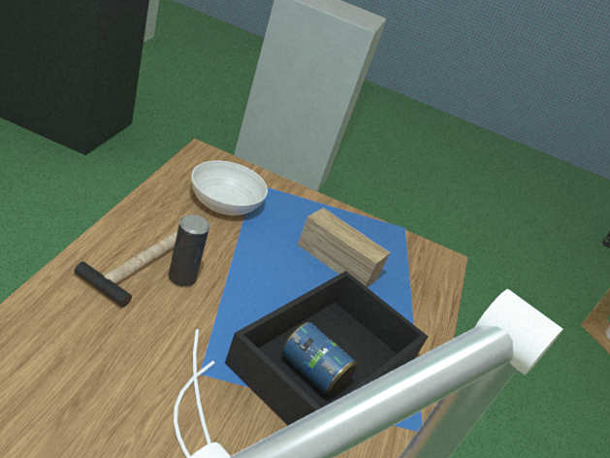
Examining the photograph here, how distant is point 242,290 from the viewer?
1.189 metres

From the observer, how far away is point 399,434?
1025 mm

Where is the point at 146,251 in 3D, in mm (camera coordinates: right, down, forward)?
(-294, 42, 1159)

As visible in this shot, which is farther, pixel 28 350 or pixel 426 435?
pixel 28 350

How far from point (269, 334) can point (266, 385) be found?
0.388 feet

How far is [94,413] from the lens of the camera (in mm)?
892

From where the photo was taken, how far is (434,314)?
4.273ft

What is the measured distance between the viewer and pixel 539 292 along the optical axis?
9.131 feet

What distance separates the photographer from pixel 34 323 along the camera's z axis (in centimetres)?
98.7

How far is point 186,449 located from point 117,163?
6.360ft

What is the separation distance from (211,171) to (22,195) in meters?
1.199

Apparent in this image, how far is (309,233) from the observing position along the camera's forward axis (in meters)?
1.323

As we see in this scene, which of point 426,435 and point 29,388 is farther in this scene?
point 29,388

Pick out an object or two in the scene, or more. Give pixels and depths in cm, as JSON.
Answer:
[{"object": "can", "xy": [188, 250], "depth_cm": 109.5}, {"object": "block", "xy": [342, 246], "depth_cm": 128.4}, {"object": "hammer", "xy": [122, 271], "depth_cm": 110.3}]

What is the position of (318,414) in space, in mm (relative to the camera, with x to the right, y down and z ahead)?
(13, 176, 591)

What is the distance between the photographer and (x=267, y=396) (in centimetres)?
98.5

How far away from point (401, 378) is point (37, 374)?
0.586m
